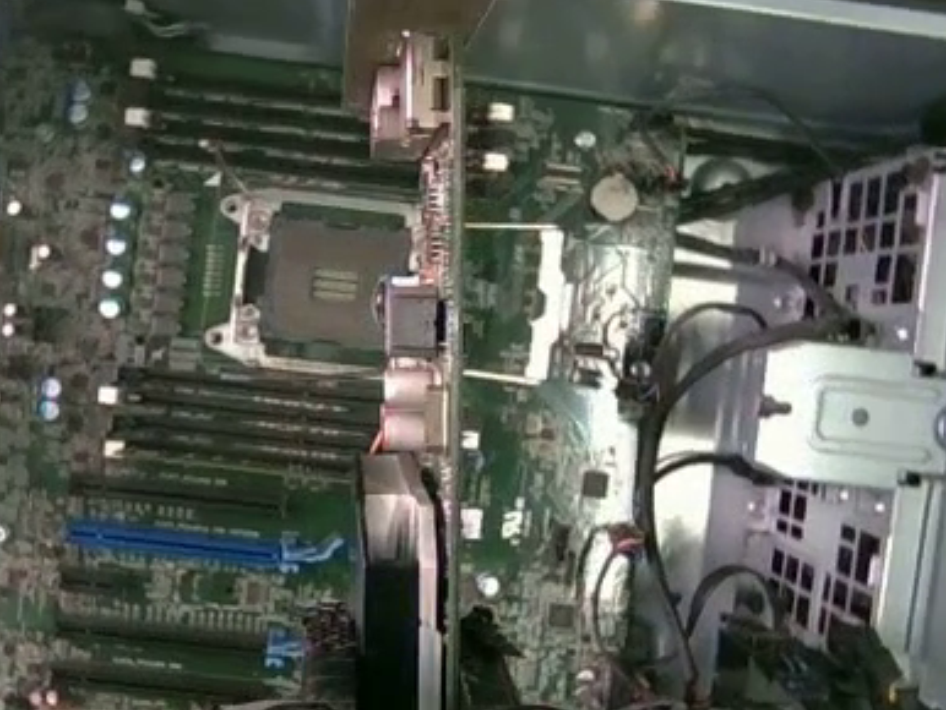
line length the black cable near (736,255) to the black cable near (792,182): 0.040 m
